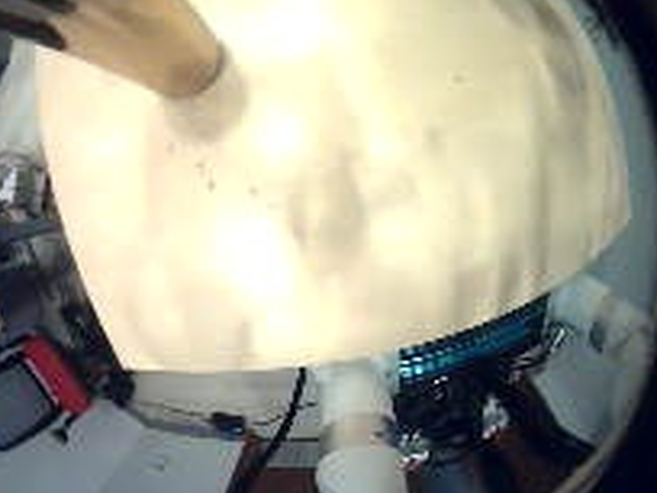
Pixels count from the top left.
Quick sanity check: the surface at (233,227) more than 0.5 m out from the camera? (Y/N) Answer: N
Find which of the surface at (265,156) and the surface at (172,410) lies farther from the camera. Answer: surface at (172,410)
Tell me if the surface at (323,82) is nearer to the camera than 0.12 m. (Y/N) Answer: N
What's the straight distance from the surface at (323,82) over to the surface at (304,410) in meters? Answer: 1.562
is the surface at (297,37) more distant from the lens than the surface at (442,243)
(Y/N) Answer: N
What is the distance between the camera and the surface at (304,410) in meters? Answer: 1.298
